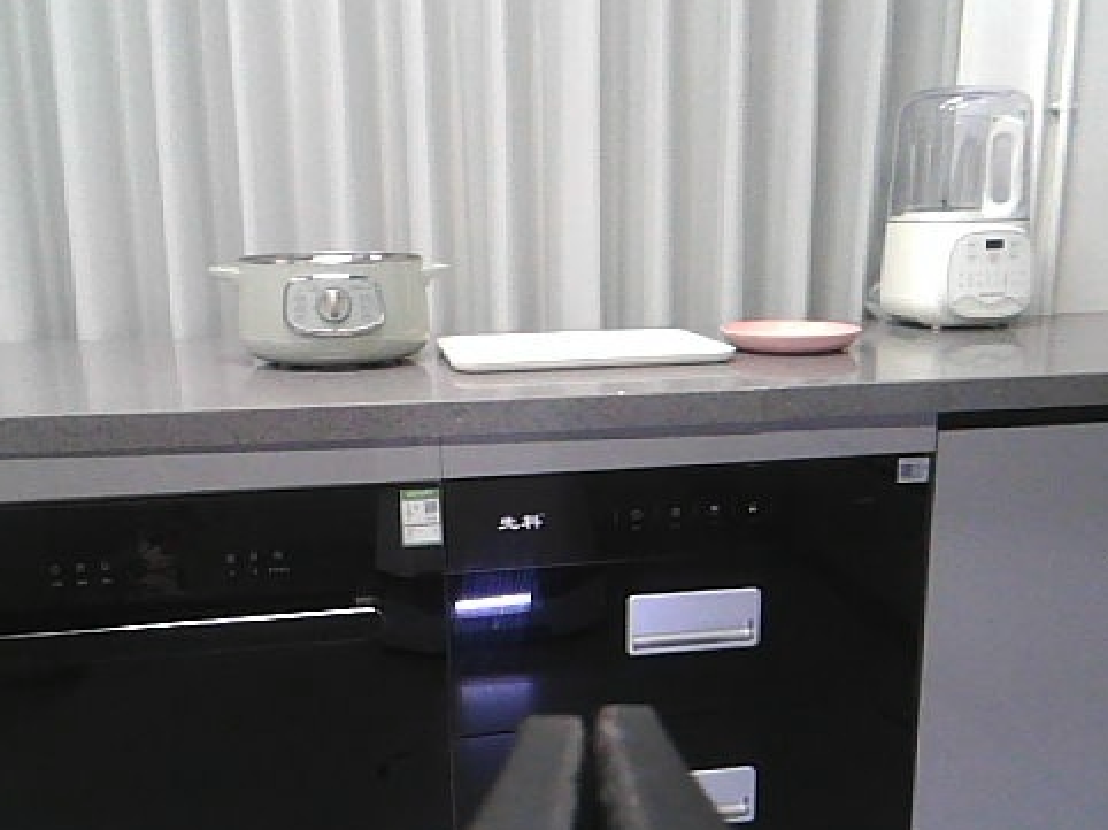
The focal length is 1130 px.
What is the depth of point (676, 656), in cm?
136.1
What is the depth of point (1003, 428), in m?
1.355
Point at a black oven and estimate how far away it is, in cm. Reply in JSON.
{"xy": [164, 709], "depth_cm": 125.3}
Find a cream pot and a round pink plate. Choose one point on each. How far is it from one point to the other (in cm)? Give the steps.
Cream pot: pixel (327, 306), depth ≈ 137.8 cm
Round pink plate: pixel (762, 336), depth ≈ 152.6 cm
Difference across the image ≈ 55.3 cm
Depth difference = 152.6 − 137.8 = 14.8 cm
Distance = √(difference across the image² + depth difference²) = √(55.3² + 14.8²) = 57.2 cm
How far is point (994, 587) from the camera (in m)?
1.411
